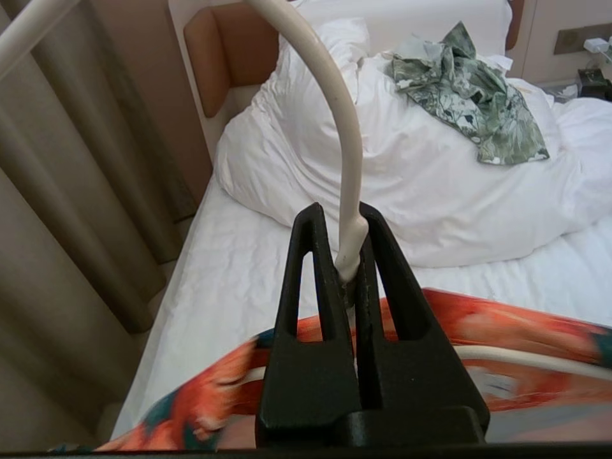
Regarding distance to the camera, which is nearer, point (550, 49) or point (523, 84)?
point (523, 84)

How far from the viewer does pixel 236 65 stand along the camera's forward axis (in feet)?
5.318

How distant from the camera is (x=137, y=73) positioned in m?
1.776

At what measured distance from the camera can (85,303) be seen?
1.216 m

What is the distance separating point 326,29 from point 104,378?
1.211 meters

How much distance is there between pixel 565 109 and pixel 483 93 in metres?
0.491

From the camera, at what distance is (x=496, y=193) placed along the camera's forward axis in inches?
35.23

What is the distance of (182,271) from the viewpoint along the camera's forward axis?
3.449ft

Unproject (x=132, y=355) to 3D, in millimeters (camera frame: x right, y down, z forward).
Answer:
(-599, 436, 1417)

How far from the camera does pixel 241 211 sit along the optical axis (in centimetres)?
122.3

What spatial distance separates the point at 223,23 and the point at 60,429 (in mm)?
1422

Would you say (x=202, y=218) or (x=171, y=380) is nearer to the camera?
(x=171, y=380)

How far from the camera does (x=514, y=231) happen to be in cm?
92.0

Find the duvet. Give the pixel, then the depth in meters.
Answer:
(435, 166), 0.887 meters

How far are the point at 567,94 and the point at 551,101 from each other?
63.3 centimetres

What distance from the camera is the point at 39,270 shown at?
1.054 m

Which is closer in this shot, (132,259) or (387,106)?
(387,106)

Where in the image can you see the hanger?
[342,121]

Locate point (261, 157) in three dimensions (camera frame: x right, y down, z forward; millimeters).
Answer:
(-121, -193, 1125)
